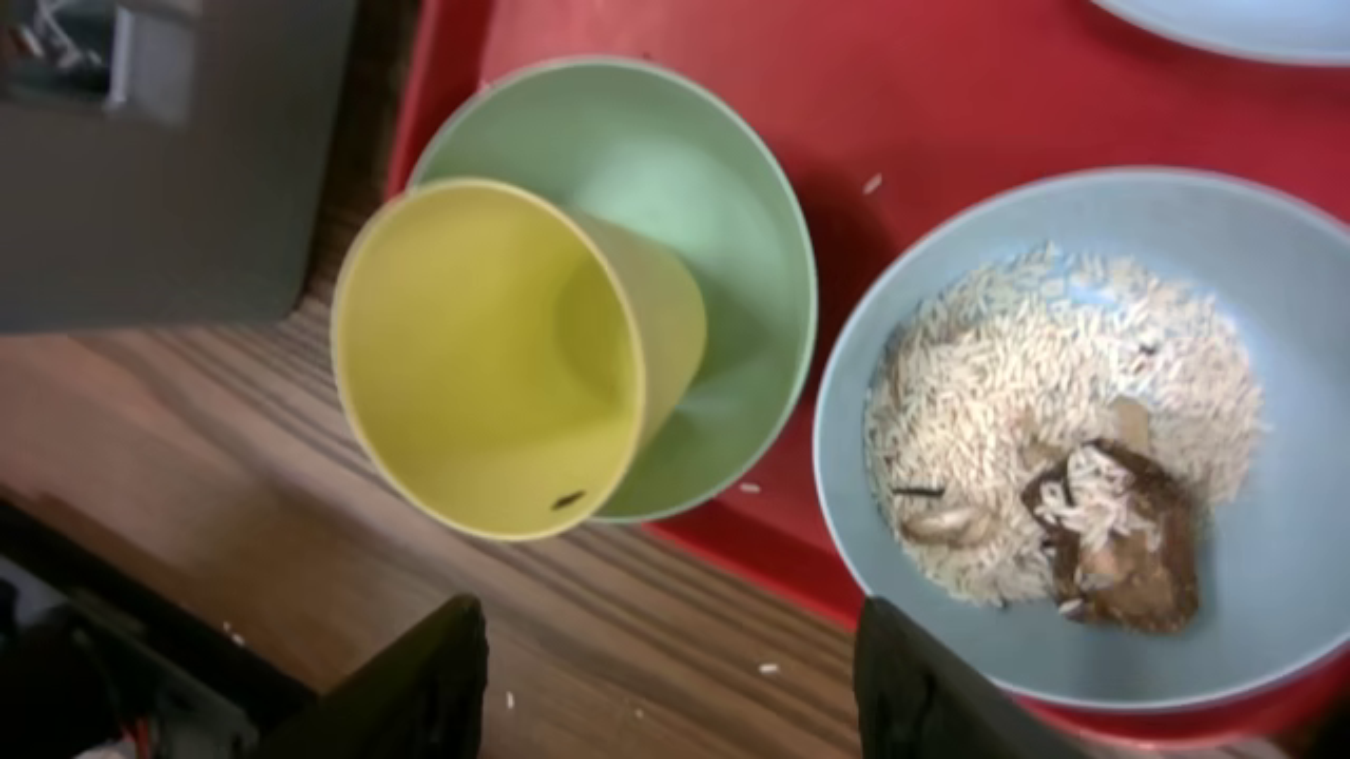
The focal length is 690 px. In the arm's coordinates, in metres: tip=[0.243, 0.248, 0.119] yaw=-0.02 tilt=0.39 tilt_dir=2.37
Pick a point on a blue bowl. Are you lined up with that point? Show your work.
Blue bowl: at (1266, 612)
Going straight down, the gripper lands at: (764, 465)
Error right in the image ≈ 0.113 m
Error up in the image ≈ -0.027 m
Image right, in the arm's axes = (cos(yaw), sin(yaw)) = (cos(-0.02), sin(-0.02)) = (1.000, -0.020)
Image up, in the arm's axes = (-sin(yaw), cos(yaw)) = (0.020, 1.000)
Move = error right × image right + error up × image up = 0.113 × (1.000, -0.020) + (-0.027) × (0.020, 1.000) = (0.112, -0.029) m
Target = tip + move = (0.243, 0.248) + (0.112, -0.029) = (0.355, 0.219) m
Length of the move = √(0.112² + (-0.029)²) = 0.116 m
Lined up (within 0.02 m)? 0.116 ≥ 0.02, so no
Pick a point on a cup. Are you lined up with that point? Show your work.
Cup: at (475, 346)
Going straight down, the gripper lands at: (764, 465)
Error right in the image ≈ -0.075 m
Error up in the image ≈ 0.029 m
Image right, in the arm's axes = (cos(yaw), sin(yaw)) = (cos(-0.02), sin(-0.02)) = (1.000, -0.020)
Image up, in the arm's axes = (-sin(yaw), cos(yaw)) = (0.020, 1.000)
Move = error right × image right + error up × image up = -0.075 × (1.000, -0.020) + 0.029 × (0.020, 1.000) = (-0.074, 0.031) m
Target = tip + move = (0.243, 0.248) + (-0.074, 0.031) = (0.169, 0.279) m
Length of the move = √((-0.074)² + 0.031²) = 0.080 m
Lined up (within 0.02 m)? 0.080 ≥ 0.02, so no
